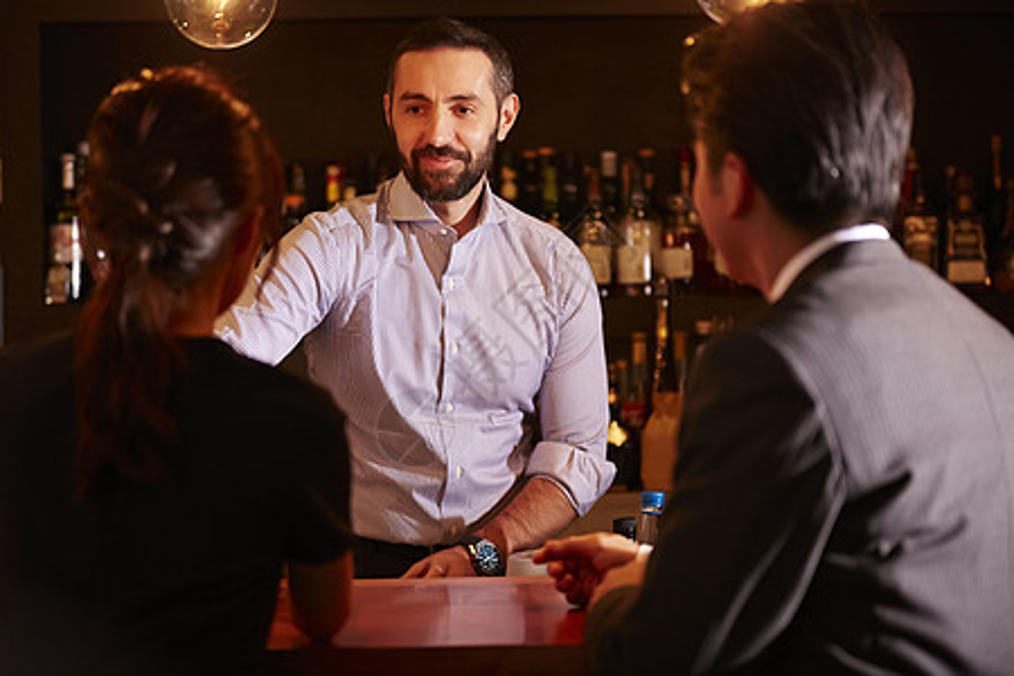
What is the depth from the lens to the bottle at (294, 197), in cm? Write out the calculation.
Edges: (292, 163), (295, 226)
True span across the line of sight: about 16.5 cm
Apparent span = sqrt((295 - 292)^2 + (226 - 163)^2) = 63 px
Focal length: about 1290 px
Depth = focal length * true span / apparent span = 1290 * 16.5 / 63 = 337.9 cm
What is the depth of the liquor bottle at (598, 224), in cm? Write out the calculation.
Edges: (586, 167), (613, 281)
True span across the line of sight: about 30.1 cm
Apparent span = sqrt((613 - 586)^2 + (281 - 167)^2) = 117 px
Depth = focal length * true span / apparent span = 1290 * 30.1 / 117 = 331.9 cm
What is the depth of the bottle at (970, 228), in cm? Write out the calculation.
Edges: (957, 172), (969, 285)
True span across the line of sight: about 29.7 cm
Apparent span = sqrt((969 - 957)^2 + (285 - 172)^2) = 114 px
Depth = focal length * true span / apparent span = 1290 * 29.7 / 114 = 336.1 cm
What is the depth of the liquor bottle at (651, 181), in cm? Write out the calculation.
Edges: (646, 147), (658, 215)
True span across the line of sight: about 18.1 cm
Apparent span = sqrt((658 - 646)^2 + (215 - 147)^2) = 69 px
Depth = focal length * true span / apparent span = 1290 * 18.1 / 69 = 338.4 cm
